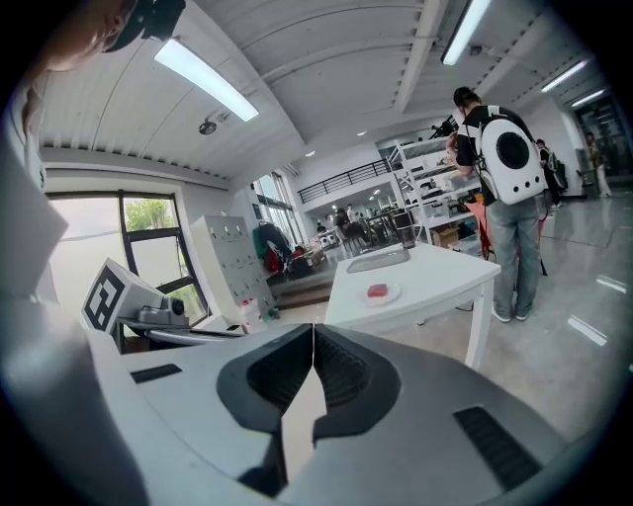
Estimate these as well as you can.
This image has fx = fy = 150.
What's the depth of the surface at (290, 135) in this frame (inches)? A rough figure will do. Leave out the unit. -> 88
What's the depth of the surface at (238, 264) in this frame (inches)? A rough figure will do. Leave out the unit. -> 87
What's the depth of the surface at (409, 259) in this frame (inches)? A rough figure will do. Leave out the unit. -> 27
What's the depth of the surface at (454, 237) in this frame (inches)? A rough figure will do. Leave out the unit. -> 72
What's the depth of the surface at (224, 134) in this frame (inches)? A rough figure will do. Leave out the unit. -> 64
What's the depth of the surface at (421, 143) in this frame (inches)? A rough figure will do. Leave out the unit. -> 64
